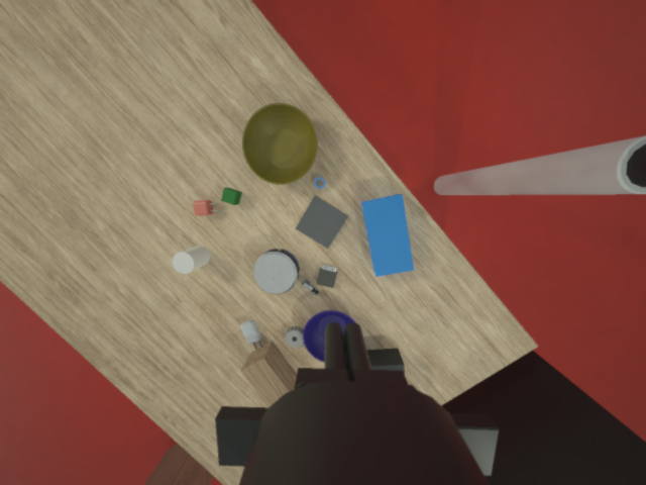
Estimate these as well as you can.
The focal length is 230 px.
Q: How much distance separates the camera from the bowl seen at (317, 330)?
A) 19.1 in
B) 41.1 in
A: A
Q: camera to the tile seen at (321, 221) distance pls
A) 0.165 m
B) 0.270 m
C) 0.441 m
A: C
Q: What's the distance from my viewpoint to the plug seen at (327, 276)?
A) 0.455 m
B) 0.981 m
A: A
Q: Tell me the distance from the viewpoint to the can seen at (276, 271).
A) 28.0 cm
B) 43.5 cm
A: B
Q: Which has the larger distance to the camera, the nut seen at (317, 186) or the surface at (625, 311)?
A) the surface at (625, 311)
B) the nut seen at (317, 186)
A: A
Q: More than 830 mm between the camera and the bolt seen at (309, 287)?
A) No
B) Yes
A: A
